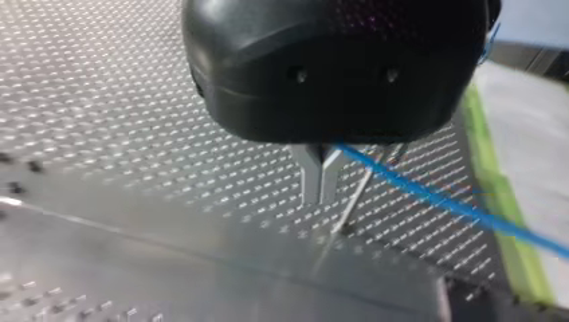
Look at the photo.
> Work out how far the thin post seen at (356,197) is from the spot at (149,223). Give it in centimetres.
19.9 cm
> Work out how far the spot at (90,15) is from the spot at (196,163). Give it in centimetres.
33.2 cm
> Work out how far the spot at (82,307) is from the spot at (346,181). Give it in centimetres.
30.6 cm
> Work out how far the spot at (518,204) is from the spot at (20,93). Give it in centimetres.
62.9 cm
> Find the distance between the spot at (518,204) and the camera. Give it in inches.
21.7 in
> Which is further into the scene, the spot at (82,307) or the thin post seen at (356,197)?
The thin post seen at (356,197)
